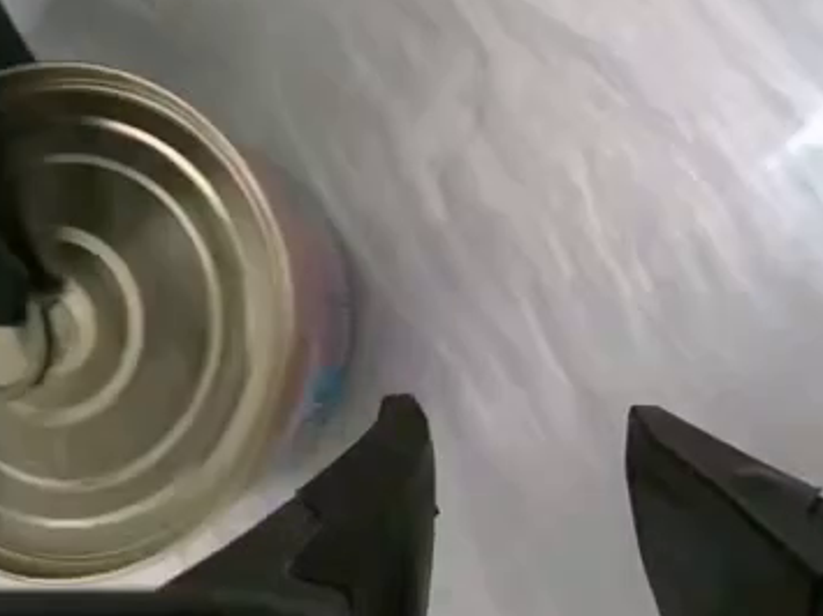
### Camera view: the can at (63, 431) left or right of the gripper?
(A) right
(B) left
(B)

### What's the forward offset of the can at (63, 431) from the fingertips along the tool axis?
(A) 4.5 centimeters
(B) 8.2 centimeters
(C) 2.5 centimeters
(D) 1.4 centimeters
(D)

